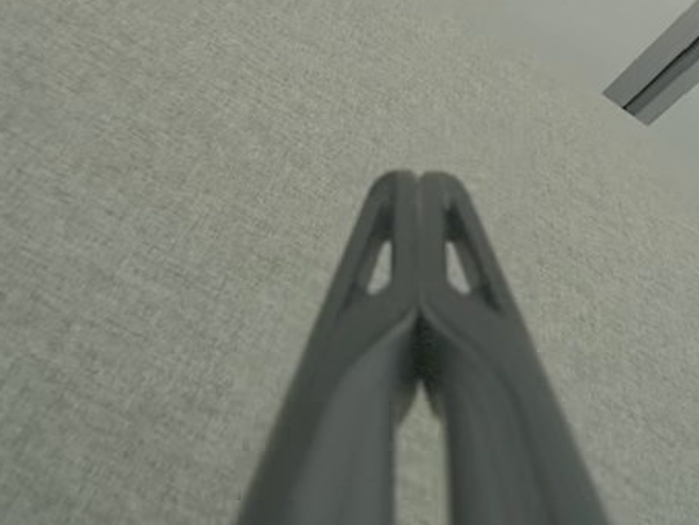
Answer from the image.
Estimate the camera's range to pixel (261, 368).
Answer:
0.196m
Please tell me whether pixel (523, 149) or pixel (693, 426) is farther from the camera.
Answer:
Pixel (523, 149)
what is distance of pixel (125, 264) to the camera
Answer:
0.194m
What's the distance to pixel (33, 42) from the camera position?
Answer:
0.218m
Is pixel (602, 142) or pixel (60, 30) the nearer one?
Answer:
Pixel (60, 30)
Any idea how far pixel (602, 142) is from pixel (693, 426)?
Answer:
0.160m
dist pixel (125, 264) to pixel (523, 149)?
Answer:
0.187m
